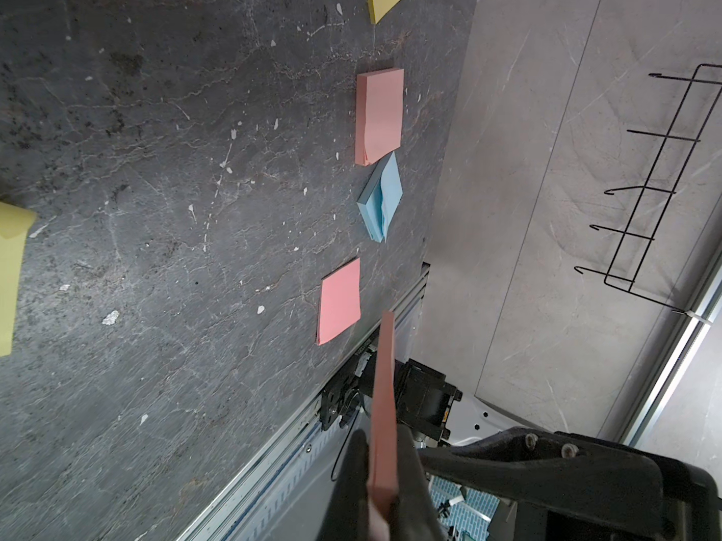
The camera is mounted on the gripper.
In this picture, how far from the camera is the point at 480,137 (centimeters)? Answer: About 63.5 centimeters
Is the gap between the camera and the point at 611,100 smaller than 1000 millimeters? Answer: Yes
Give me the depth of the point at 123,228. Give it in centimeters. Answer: About 16.8 centimeters
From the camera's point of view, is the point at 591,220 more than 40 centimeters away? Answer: Yes
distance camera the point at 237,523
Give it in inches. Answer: About 13.6 inches
